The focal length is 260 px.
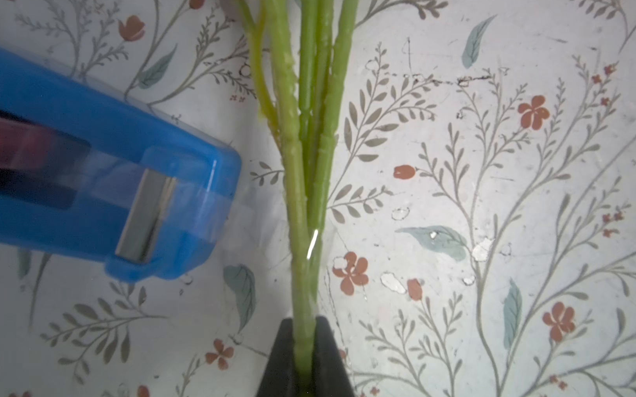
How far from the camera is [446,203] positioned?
0.394ft

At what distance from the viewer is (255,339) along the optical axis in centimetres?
12.1

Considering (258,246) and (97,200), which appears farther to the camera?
(258,246)

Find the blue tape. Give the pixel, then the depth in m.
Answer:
(76, 177), 0.085 m

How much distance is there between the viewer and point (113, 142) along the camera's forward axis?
88 mm

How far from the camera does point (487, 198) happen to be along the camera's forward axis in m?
0.12

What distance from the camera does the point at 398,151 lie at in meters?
0.12

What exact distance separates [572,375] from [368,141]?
13.6 cm

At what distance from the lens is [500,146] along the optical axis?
0.12 meters

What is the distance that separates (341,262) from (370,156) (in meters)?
0.05

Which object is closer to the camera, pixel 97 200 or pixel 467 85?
pixel 97 200

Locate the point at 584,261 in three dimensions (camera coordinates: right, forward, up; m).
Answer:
(0.120, 0.124, -0.026)

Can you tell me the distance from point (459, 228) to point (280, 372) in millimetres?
95

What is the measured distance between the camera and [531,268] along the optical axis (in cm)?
12.3

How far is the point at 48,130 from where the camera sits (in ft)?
0.27

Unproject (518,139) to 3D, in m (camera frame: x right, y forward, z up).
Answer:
(0.090, 0.120, 0.025)

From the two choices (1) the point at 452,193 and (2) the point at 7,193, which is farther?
(1) the point at 452,193

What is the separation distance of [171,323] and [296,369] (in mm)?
77
